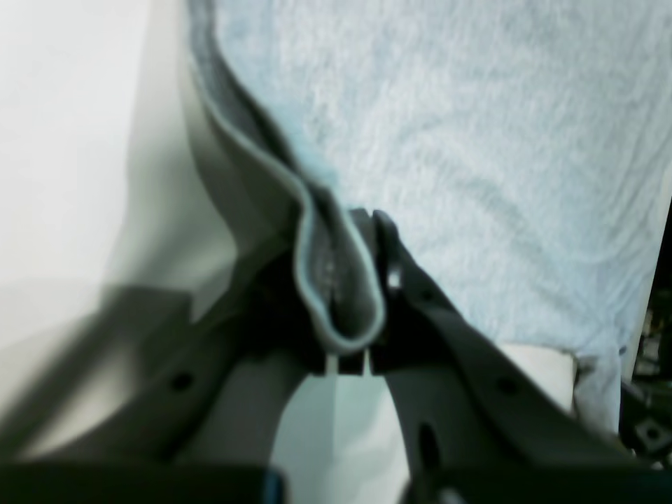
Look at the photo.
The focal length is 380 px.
[INFO] the point at (201, 416) camera distance: 2.2 inches
[INFO] the point at (472, 454) camera distance: 2.4 inches
[INFO] the point at (204, 295) camera distance: 4.3 inches
[INFO] the point at (465, 404) camera distance: 2.4 inches
[INFO] the point at (101, 234) camera distance: 3.7 inches
[INFO] the point at (451, 429) camera distance: 2.7 inches
[INFO] the point at (164, 149) camera distance: 3.9 inches
